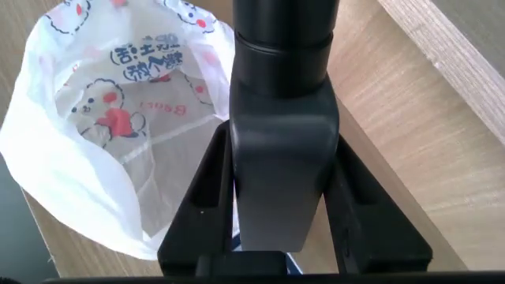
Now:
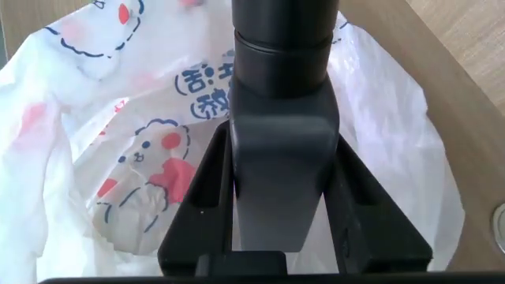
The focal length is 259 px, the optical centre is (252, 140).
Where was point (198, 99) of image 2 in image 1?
[128, 68]
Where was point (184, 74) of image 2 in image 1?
[116, 51]
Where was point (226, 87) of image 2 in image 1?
[146, 61]
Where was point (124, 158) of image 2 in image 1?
[75, 109]
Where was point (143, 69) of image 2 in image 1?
[90, 44]
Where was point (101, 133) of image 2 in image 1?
[64, 85]
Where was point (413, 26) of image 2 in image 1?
hidden
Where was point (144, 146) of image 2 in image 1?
[90, 101]
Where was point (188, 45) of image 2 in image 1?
[118, 31]
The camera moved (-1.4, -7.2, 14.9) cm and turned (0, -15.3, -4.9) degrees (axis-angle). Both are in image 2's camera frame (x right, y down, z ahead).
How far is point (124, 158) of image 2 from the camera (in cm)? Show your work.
In image 1: (75, 109)
Lens distortion: small
Corrected for the turn = (75, 109) rotated by (0, 15.3, 4.9) degrees = (165, 102)
Parallax in y = 102 - 158 = -56 px
Pixels from centre = 102 - 140 = -38 px
Depth = (focal length * move down - pixels from centre * move ahead) / parallax = (259 * (-7.2) - (-38) * 14.9) / (-56) = (-1864.8 - (-566.2)) / (-56) = -1298.6 / (-56) = 23.2 cm
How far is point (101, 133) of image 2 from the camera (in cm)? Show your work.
In image 1: (64, 85)
Lens distortion: small
Corrected for the turn = (64, 85) rotated by (0, 15.3, 4.9) degrees = (159, 81)
Parallax in x = 159 - 101 = 58 px
Pixels from centre = 159 - 252 = -93 px
Depth = (focal length * move right - pixels from centre * move ahead) / parallax = (259 * (-1.4) - (-93) * 14.9) / 58 = (-362.6 - (-1385.7)) / 58 = 1023.1 / 58 = 17.6 cm
